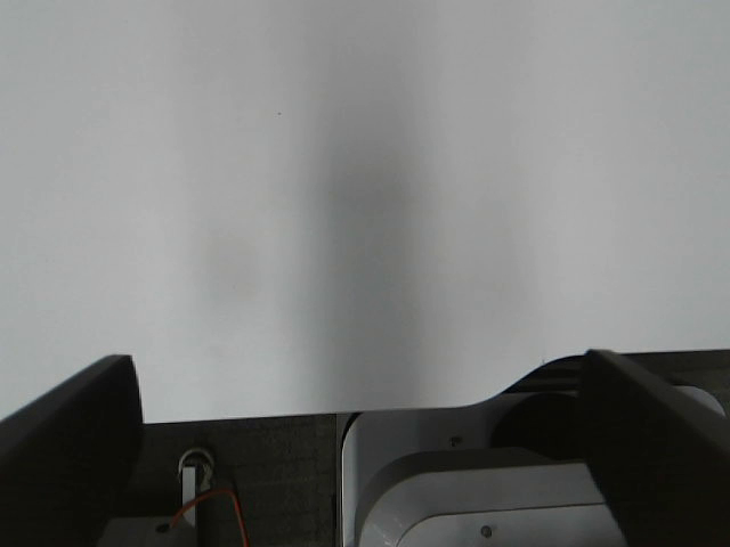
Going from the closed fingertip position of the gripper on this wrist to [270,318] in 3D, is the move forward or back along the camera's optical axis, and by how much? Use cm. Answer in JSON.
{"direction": "forward", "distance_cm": 15.1}

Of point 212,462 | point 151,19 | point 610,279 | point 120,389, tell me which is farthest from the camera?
point 212,462

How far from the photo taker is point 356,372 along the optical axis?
0.280 metres

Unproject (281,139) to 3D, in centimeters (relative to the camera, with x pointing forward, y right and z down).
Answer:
(26.7, -3.9, -5.2)

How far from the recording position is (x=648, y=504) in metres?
0.097

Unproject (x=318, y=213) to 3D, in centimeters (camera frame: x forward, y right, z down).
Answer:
(27.1, -2.1, -1.7)

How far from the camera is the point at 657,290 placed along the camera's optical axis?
0.957ft

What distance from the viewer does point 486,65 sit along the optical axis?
27.3 centimetres

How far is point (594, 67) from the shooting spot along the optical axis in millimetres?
278

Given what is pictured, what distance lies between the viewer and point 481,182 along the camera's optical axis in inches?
10.94

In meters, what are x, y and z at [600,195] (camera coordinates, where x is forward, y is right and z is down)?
(0.285, 0.119, -0.027)

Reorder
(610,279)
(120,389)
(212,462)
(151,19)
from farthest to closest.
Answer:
(212,462) > (610,279) > (151,19) > (120,389)

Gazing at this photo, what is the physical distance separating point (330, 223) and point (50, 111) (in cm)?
13.5

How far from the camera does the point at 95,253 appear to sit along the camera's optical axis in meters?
0.261

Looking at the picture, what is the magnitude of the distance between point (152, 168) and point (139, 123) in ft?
0.068

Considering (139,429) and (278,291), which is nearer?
(139,429)

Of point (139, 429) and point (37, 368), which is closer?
point (139, 429)

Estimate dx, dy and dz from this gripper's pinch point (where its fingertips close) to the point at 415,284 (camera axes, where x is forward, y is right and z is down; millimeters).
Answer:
(157, 26, -14)

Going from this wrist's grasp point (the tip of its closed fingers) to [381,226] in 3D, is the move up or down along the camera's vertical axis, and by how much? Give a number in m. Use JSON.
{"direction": "up", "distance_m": 0.043}

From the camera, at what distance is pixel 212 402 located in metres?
0.275

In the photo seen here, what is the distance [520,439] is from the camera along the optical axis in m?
0.626

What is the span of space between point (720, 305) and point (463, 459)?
308 mm

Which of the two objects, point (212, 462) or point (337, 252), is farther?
point (212, 462)

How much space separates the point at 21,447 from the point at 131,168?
0.199 meters

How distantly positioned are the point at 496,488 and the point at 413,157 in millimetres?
364

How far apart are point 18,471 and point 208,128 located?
0.205 m

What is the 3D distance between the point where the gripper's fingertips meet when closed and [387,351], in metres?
0.160
